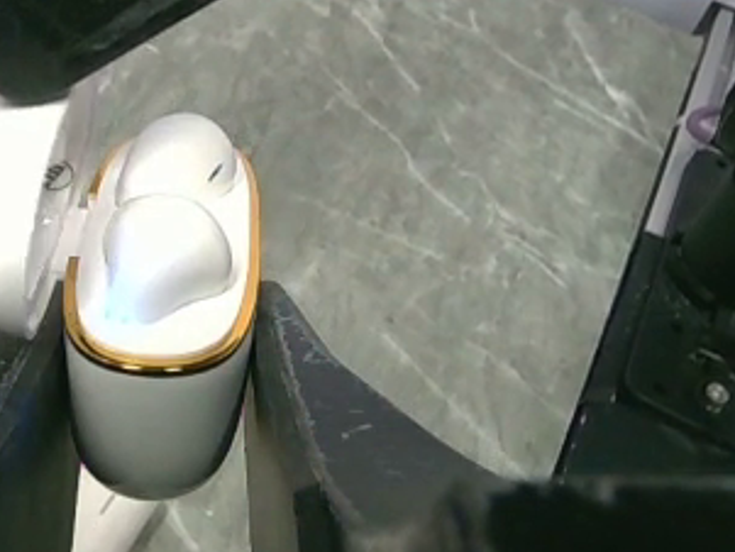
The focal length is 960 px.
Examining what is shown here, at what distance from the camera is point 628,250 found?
51.4 cm

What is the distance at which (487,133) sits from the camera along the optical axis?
55.1cm

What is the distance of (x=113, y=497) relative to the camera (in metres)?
0.324

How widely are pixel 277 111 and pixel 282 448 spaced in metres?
0.447

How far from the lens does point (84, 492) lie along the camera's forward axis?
1.055 feet

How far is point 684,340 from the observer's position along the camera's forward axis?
18.33 inches

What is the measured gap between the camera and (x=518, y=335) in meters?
0.455

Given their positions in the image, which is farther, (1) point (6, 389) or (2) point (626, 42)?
(2) point (626, 42)

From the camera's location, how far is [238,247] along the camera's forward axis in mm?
119

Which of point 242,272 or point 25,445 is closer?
point 25,445

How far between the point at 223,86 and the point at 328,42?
0.275 feet

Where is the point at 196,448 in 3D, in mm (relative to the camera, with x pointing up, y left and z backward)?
(-21, 21, -115)

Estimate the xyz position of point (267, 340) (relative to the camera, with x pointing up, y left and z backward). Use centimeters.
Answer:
(-0.8, 1.2, -11.6)

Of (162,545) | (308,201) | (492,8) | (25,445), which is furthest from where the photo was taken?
(492,8)

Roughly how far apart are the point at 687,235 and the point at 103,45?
1.420ft

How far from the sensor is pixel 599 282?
1.618ft

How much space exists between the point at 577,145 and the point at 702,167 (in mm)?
67

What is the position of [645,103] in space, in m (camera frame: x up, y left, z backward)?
(0.106, -0.167, -0.609)

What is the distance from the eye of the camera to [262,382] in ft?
0.356

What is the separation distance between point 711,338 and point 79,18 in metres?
0.423

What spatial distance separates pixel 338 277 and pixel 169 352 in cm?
34.6

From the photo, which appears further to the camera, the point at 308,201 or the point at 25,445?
the point at 308,201

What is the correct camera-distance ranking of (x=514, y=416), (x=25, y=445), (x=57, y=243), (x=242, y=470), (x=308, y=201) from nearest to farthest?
1. (x=25, y=445)
2. (x=57, y=243)
3. (x=242, y=470)
4. (x=514, y=416)
5. (x=308, y=201)
